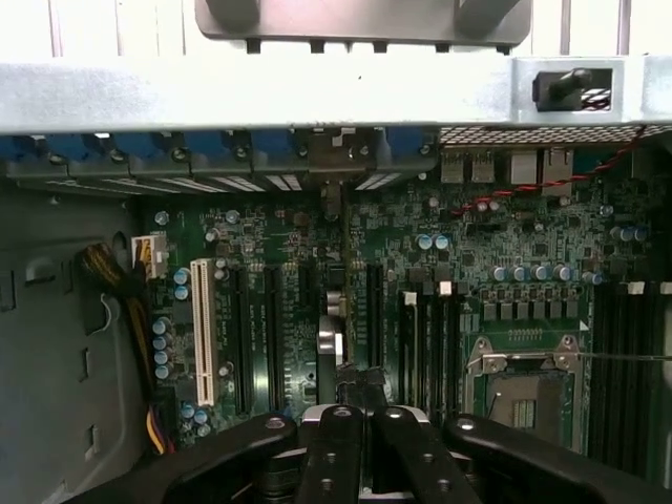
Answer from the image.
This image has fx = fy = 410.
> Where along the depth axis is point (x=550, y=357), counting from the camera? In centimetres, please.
26 centimetres
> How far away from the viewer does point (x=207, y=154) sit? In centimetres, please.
13 centimetres
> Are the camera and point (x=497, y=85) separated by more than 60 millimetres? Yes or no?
yes
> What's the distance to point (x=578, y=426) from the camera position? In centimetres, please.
27 centimetres
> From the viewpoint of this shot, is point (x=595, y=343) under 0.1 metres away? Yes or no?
no
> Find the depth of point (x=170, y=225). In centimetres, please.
24 centimetres
